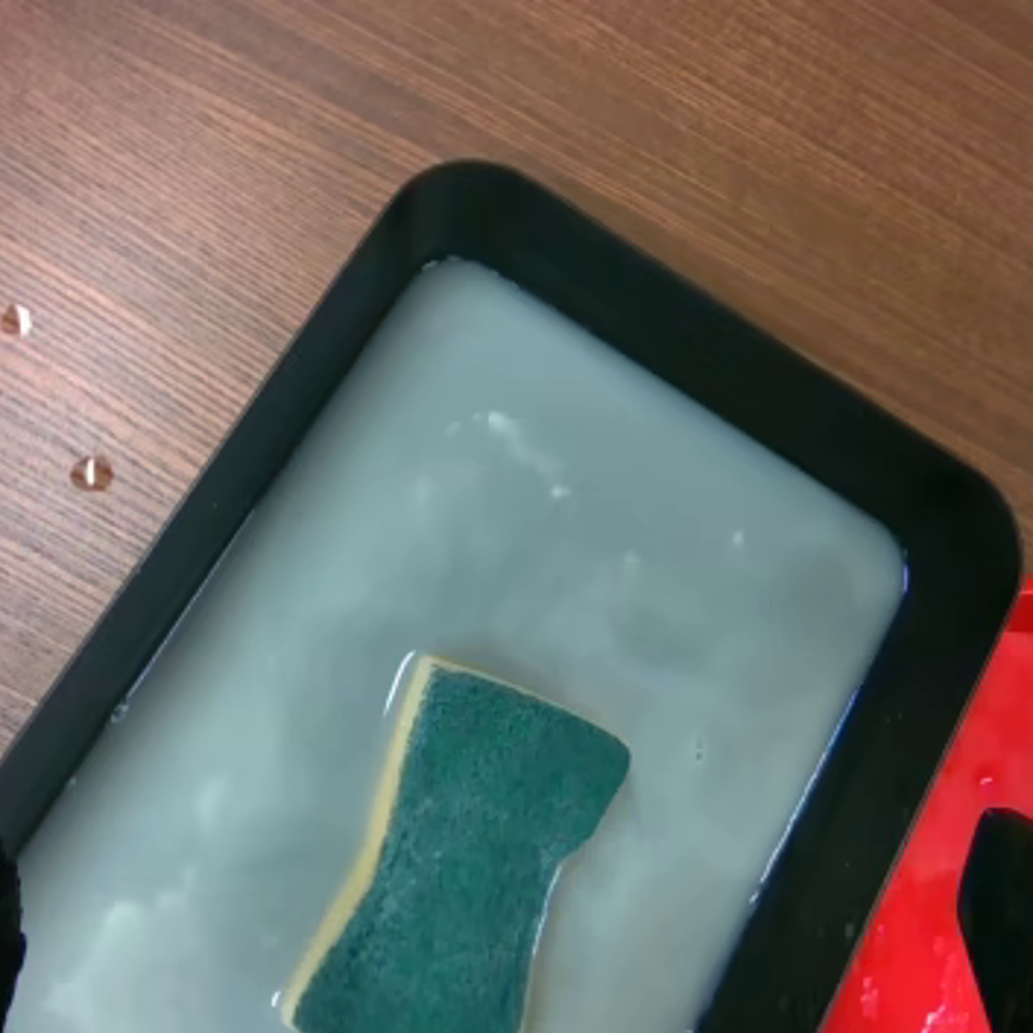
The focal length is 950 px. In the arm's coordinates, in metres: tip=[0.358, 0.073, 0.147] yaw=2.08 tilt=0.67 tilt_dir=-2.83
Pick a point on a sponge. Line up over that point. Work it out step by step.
Sponge: at (504, 774)
Spot straight below the gripper: (400, 781)
Gap right in the picture ≈ 0.024 m
Gap up in the picture ≈ 0.002 m
Picture right, in the arm's axes = (cos(yaw), sin(yaw)) = (cos(2.08), sin(2.08)) = (-0.487, 0.873)
Picture up, in the arm's axes = (-sin(yaw), cos(yaw)) = (-0.873, -0.487)
Move = gap right × picture right + gap up × picture up = 0.024 × (-0.487, 0.873) + 0.002 × (-0.873, -0.487) = (-0.013, 0.020) m
New position = tip + move = (0.358, 0.073) + (-0.013, 0.020) = (0.345, 0.093) m
Distance to move = √((-0.013)² + 0.020²) = 0.024 m
Already lined up (within 0.02 m)? 0.024 ≥ 0.02, so no
